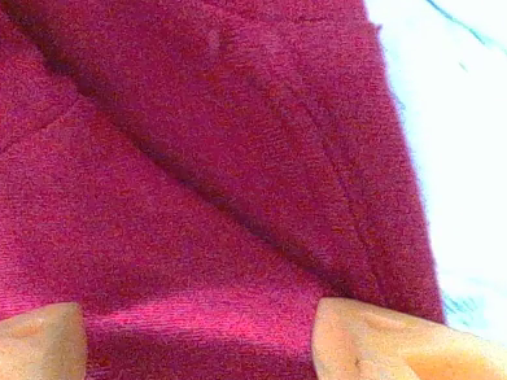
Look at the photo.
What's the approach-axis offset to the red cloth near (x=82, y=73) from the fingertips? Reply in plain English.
To be level with the red cloth near (x=82, y=73), the gripper must still advance 2 cm.
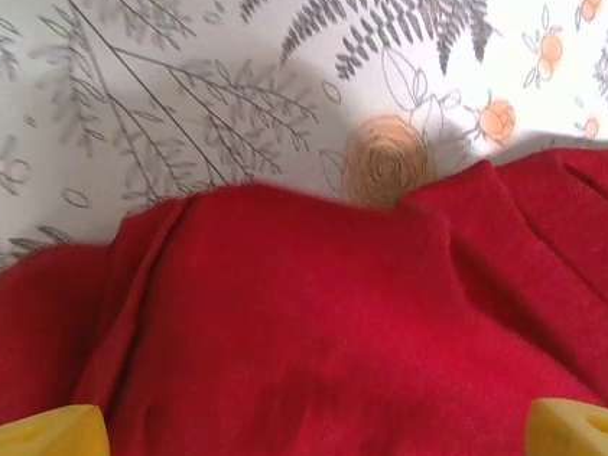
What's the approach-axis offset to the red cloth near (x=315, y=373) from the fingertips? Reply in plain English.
To be level with the red cloth near (x=315, y=373), the gripper must still advance 7 cm.
